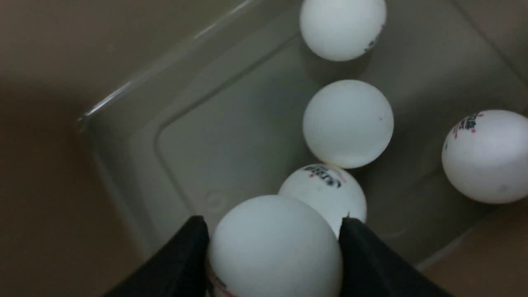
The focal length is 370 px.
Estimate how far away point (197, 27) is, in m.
0.208
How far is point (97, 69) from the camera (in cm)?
19.1
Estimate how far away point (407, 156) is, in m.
0.190
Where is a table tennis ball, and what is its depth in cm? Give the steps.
Location: (484, 151)
Opposite edges: (484, 111), (484, 202)
Apparent size = 202 − 111 = 91 px
Physical size ≈ 3.9 cm
Depth = focal length × physical size / apparent size = 370 × 3.9 / 91 = 15.9 cm
